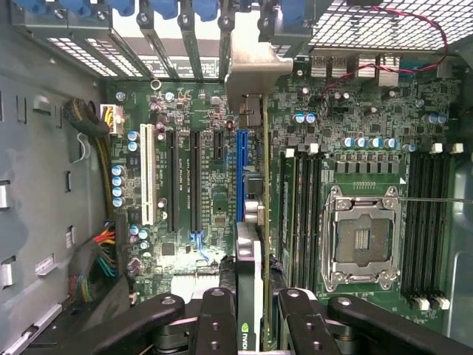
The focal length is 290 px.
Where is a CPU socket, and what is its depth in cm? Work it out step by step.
Position in the image: (362, 225)
Edge pixels: (360, 282), (361, 196)
Size in the image = √((361 - 360)² + (282 - 196)²) = 86 px
Real size ≈ 8.3 cm
Distance = focal length · real size / size in the image = 290 · 8.3 / 86 = 28.0 cm
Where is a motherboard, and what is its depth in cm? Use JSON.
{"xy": [358, 146], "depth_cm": 26.0}
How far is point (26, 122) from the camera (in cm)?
15.5
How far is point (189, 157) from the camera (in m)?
0.259
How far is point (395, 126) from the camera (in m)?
0.268
